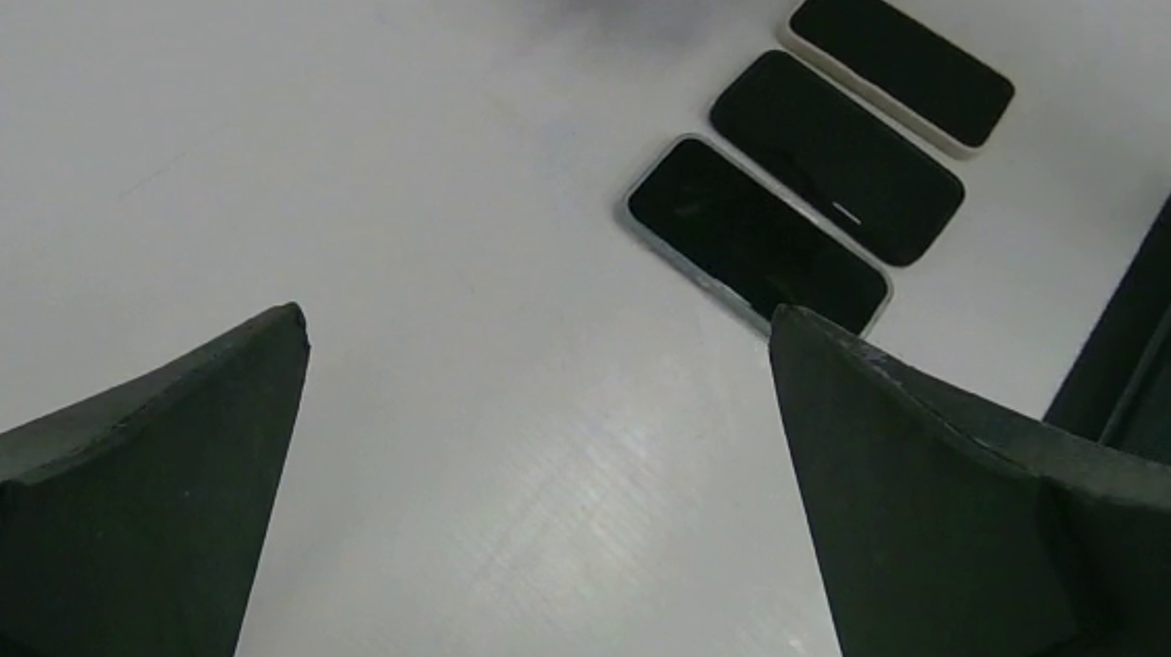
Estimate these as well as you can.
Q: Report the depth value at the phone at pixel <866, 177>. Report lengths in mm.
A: 484
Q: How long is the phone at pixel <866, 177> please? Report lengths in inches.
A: 5.9
